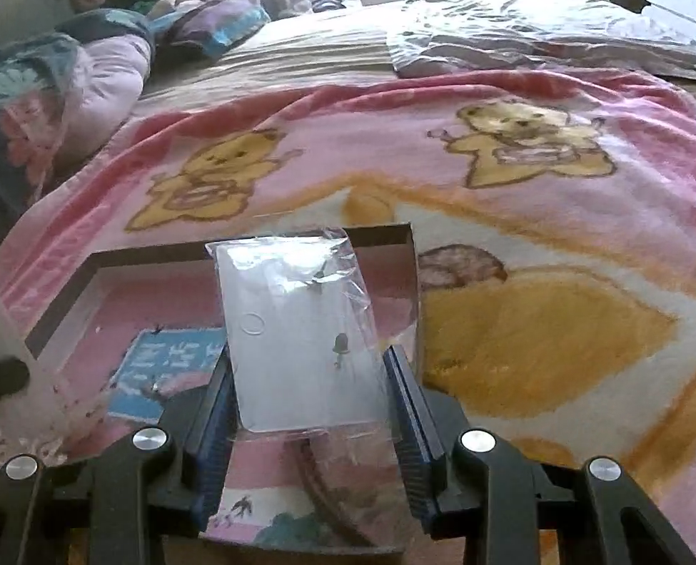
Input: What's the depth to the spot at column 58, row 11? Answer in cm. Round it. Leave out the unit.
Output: 135
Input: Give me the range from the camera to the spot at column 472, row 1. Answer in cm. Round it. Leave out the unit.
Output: 115
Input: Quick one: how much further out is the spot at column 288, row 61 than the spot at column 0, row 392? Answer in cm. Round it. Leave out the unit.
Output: 75
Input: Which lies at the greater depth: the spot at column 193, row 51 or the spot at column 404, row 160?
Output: spot at column 193, row 51
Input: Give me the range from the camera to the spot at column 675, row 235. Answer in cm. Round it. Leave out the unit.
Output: 29
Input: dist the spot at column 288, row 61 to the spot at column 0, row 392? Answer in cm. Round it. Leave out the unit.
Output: 94
